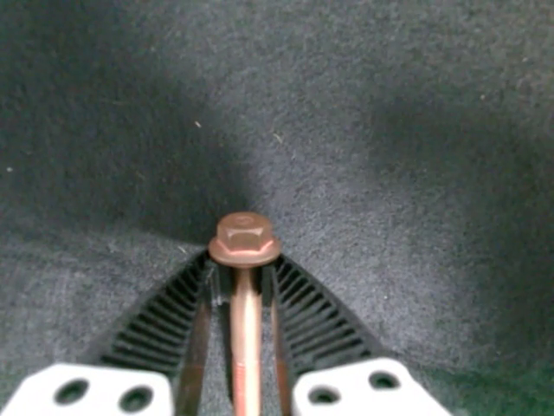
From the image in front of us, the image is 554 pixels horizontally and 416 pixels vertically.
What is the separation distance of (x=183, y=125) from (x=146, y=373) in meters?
0.075

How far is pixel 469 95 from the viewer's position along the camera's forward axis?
0.127m

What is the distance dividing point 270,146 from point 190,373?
0.069m

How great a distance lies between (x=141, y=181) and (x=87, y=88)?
0.106ft

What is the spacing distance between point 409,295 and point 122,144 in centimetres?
10.6

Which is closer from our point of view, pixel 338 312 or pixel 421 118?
pixel 338 312

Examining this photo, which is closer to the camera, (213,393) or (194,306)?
(194,306)

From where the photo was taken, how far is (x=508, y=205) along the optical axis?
0.133 meters

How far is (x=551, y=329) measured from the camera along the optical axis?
0.141 meters

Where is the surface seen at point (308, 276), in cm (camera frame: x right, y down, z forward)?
(1.1, 2.0, 10.5)

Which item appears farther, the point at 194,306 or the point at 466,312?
the point at 466,312

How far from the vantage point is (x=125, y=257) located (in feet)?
0.415

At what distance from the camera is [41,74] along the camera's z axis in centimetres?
12.1

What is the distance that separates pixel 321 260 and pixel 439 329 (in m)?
0.049

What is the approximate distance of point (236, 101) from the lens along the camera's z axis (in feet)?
0.401

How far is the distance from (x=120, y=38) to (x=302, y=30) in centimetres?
5.5

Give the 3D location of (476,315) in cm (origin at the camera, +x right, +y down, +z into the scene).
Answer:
(7.2, 3.9, 13.8)

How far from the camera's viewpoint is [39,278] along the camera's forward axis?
5.01 inches

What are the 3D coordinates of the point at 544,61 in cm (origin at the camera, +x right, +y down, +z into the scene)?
(8.9, -4.6, 12.7)

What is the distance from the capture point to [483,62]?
0.412ft

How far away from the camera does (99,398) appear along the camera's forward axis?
66 mm
